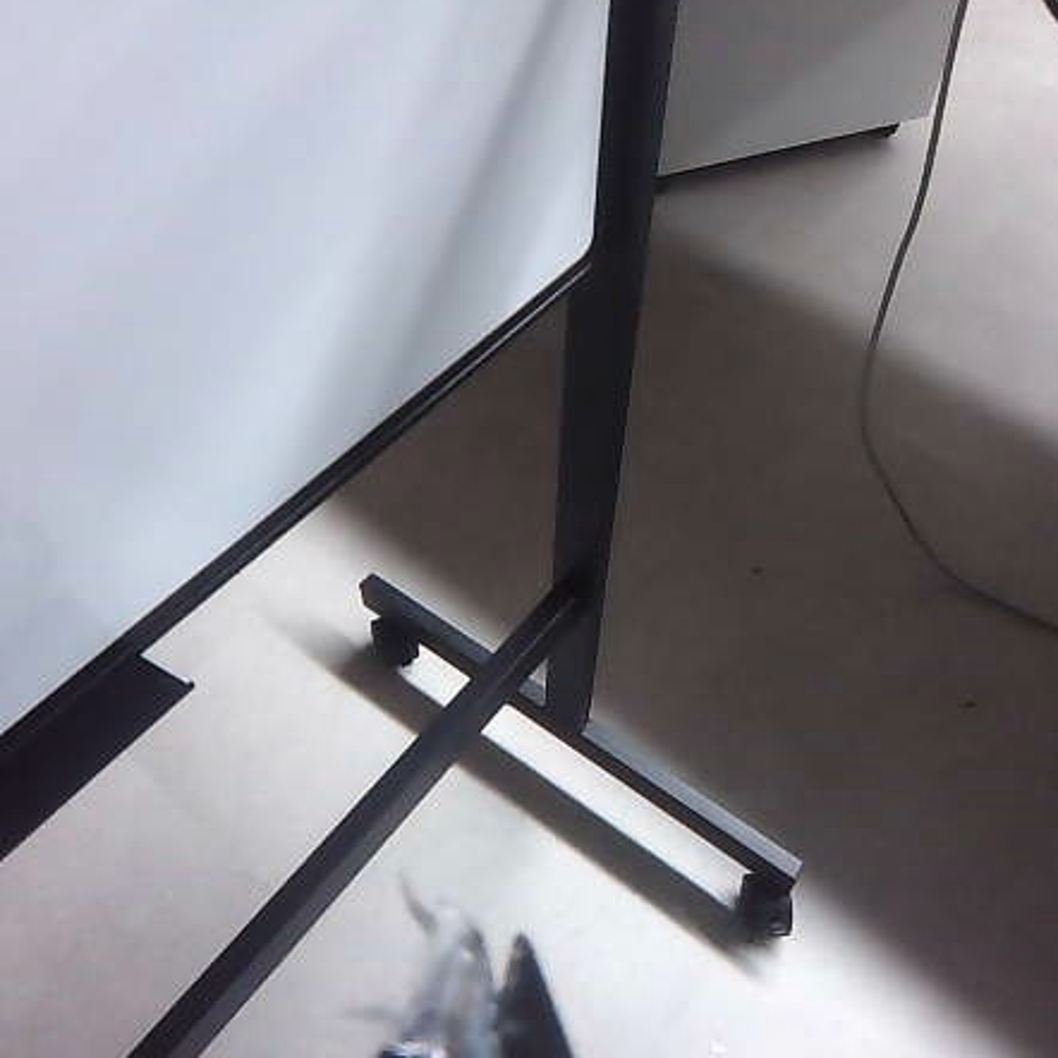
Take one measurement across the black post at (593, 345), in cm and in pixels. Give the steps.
Physical span ~ 4.3 cm
Edge pixels: (565, 342), (633, 350)
Span in the image = sqrt((633 - 565)**2 + (350 - 342)**2) = 68 px
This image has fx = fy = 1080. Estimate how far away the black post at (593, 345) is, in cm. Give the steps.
Distance from the camera = focal length * physical span / span in the image = 1080 * 4.3 / 68 = 68.3 cm
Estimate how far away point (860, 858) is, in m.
1.101
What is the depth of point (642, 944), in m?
1.040
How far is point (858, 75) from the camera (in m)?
1.715
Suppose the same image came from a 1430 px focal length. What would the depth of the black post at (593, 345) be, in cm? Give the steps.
Distance from the camera = focal length * physical span / span in the image = 1430 * 4.3 / 68 = 90.4 cm
